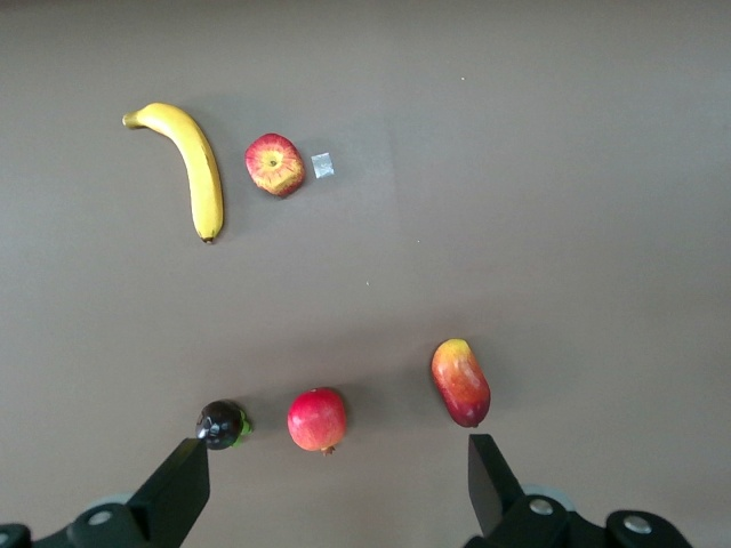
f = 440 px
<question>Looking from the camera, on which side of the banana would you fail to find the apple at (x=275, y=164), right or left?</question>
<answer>left</answer>
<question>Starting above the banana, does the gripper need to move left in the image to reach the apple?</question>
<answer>no</answer>
